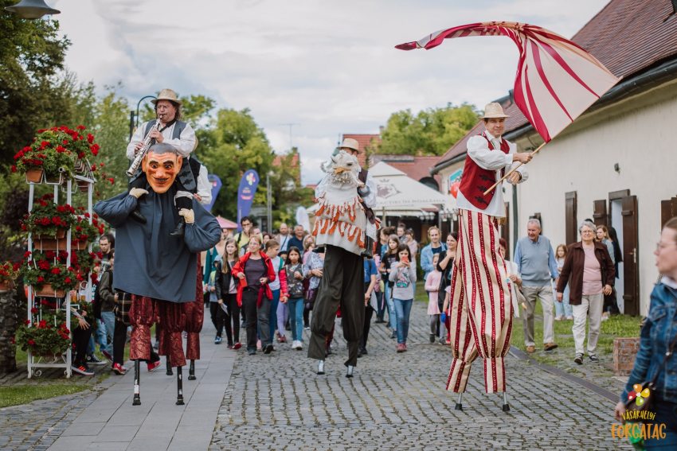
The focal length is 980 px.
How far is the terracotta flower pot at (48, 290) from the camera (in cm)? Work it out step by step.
Edge pixels: (34, 289), (65, 291)
True size ≈ 35.0 cm
Apparent size = √((65 - 34)² + (291 - 289)²) = 31 px
Depth = focal length × true size / apparent size = 980 × 35.0 / 31 = 1106.5 cm
